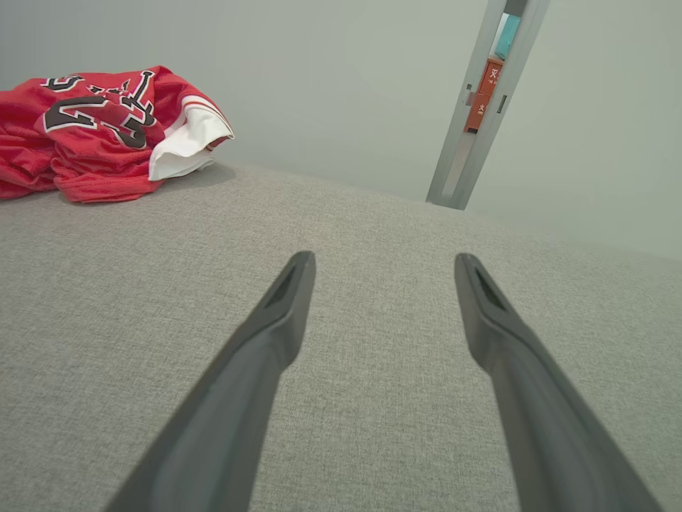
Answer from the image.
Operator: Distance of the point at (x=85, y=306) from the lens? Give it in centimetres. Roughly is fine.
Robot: 24 centimetres
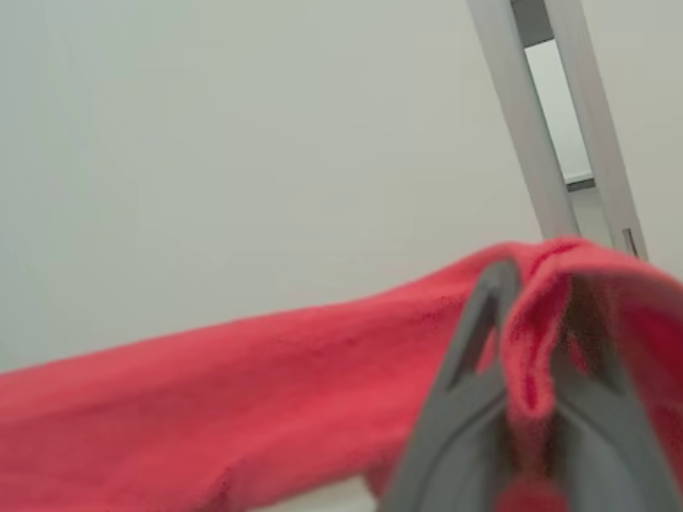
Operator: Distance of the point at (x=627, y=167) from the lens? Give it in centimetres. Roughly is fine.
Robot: 64 centimetres
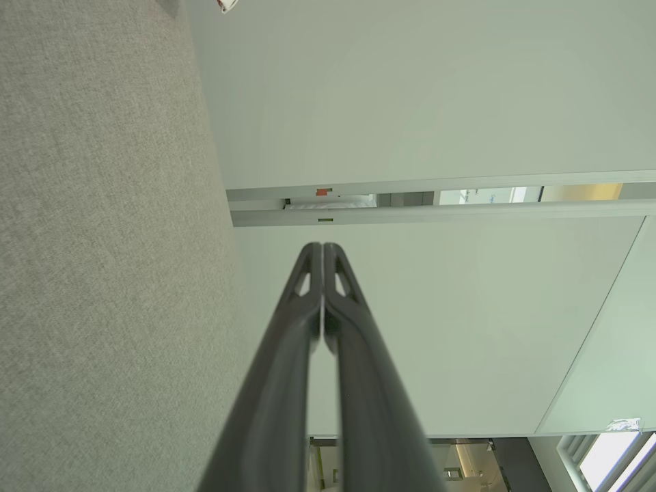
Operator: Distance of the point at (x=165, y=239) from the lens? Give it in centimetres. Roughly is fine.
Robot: 27 centimetres
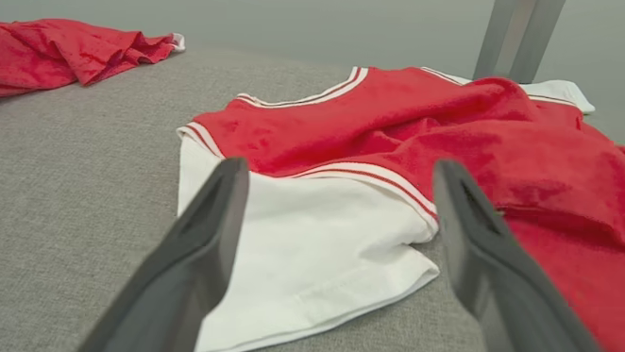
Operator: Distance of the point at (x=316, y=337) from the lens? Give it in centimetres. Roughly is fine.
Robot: 21 centimetres
